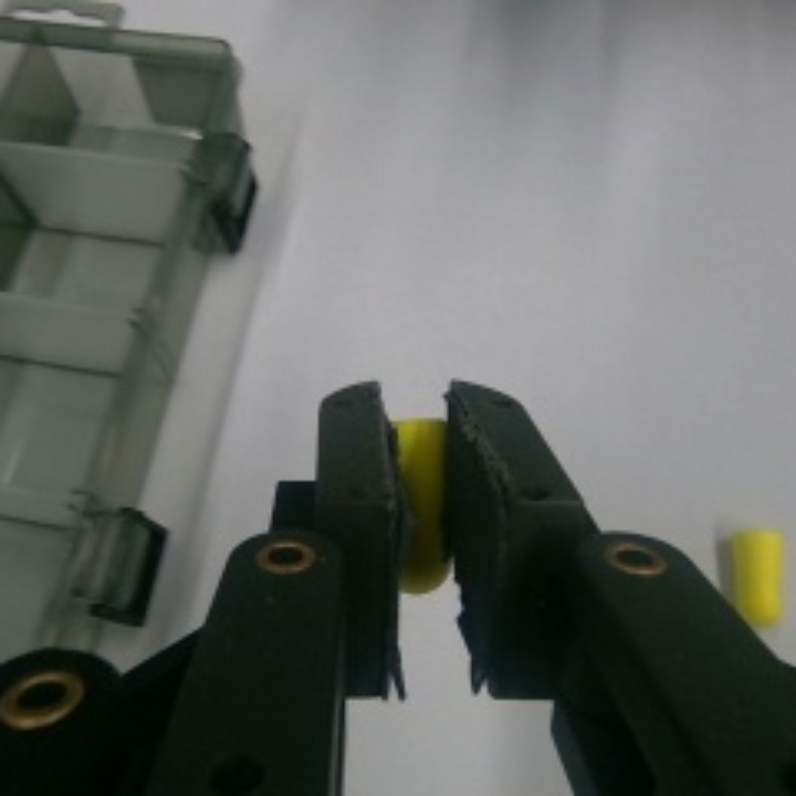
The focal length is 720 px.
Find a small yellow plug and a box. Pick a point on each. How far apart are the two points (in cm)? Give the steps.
Small yellow plug: at (419, 505), depth ≈ 9.4 cm
Box: at (160, 333), depth ≈ 20.3 cm
Difference in the image plane ≈ 7.0 cm
Depth difference = 20.3 − 9.4 = 10.9 cm
Total distance = √(difference in the image plane² + depth difference²) = √(7.0² + 10.9²) = 13.0 cm
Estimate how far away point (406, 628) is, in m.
0.20
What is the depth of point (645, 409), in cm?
21.9
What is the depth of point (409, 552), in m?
0.09
